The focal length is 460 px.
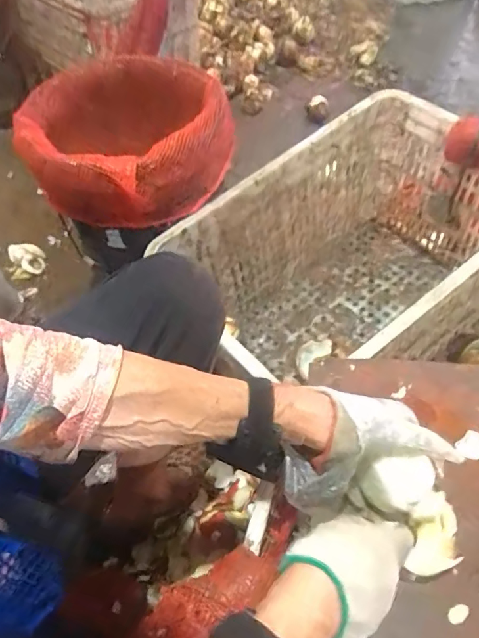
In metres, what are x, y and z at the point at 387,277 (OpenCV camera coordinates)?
(0.298, -0.072, 0.945)

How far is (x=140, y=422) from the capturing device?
12.75 inches

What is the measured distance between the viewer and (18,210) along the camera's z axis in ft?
4.21

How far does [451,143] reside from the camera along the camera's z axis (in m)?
0.80

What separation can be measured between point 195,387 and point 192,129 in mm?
493

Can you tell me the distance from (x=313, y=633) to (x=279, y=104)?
1.53 metres

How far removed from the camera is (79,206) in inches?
27.69

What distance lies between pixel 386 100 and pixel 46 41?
3.599ft

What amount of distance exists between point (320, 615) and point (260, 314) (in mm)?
696

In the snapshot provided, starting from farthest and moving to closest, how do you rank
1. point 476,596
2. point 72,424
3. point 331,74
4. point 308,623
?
point 331,74, point 476,596, point 72,424, point 308,623

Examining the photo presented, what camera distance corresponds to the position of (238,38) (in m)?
1.69

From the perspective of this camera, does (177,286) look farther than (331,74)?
No

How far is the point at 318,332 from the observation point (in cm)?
89.6

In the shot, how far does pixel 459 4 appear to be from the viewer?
79.68 inches

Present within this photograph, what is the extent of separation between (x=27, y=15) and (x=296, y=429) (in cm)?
155.8

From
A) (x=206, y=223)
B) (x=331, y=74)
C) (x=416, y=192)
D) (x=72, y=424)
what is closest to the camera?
(x=72, y=424)

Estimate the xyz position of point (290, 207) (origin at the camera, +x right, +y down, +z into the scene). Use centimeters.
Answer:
(9.1, -18.5, 85.4)

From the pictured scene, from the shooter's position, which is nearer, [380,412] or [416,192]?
[380,412]

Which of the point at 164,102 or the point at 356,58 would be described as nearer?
the point at 164,102

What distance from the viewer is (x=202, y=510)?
678mm

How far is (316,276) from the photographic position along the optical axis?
0.99 m

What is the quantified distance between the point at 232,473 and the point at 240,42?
1472 mm

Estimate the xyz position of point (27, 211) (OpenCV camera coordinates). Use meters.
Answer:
(-0.560, -0.268, 1.287)
